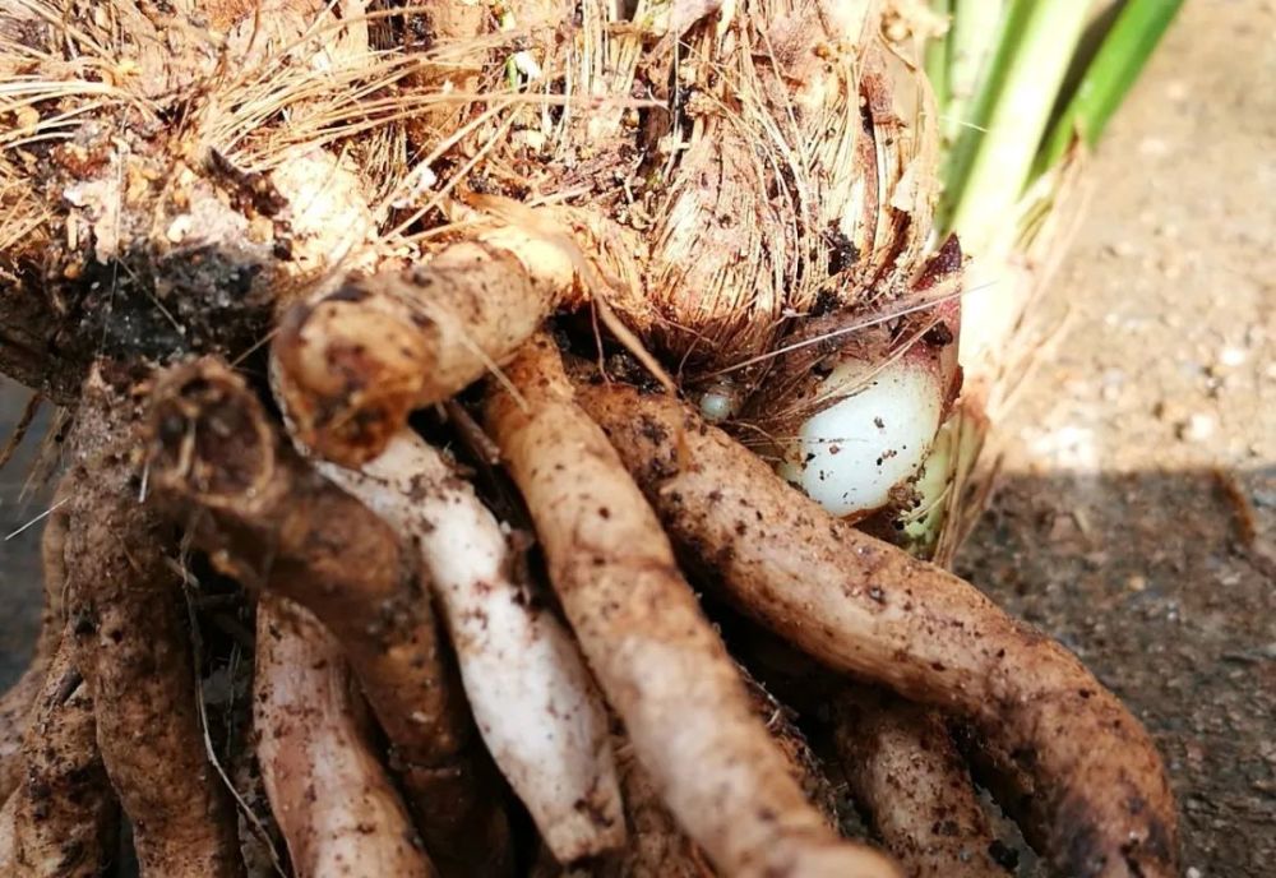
Operator: Could you estimate how far the white bulb at pixel (867, 437) is from the camera (centimetres)? Use a full sentence.
Robot: The white bulb at pixel (867, 437) has a depth from the camera of 31.3 centimeters.
Operator: The spot at (786, 309) and the spot at (590, 586): which one is nearer to the camera? Use a full sentence.
Robot: The nearer to the camera, of the spot at (786, 309) and the spot at (590, 586), is the spot at (590, 586).
Operator: How far into the scene is the thick tuberous root at pixel (504, 648), counting from the camera (centimetres)? Use a full sentence.
Robot: In this image, the depth of the thick tuberous root at pixel (504, 648) is roughly 26.3 centimeters.
Operator: camera to the spot at (616, 577) distance pls
Answer in centimetres. Use a full sentence.
Robot: The estimated depth of the spot at (616, 577) from the camera is 25.2 centimeters.
Operator: Work out how far the spot at (188, 105) is from the camera's viewpoint. Answer in centimetres. Use a full sentence.
Robot: The spot at (188, 105) lies at roughly 28.6 centimeters from the camera.
Operator: what's the real distance the spot at (188, 105) to the thick tuberous root at pixel (504, 648)
Answer in centimetres. Use a full sentence.
Robot: The distance of the spot at (188, 105) from the thick tuberous root at pixel (504, 648) is about 9.7 centimeters.
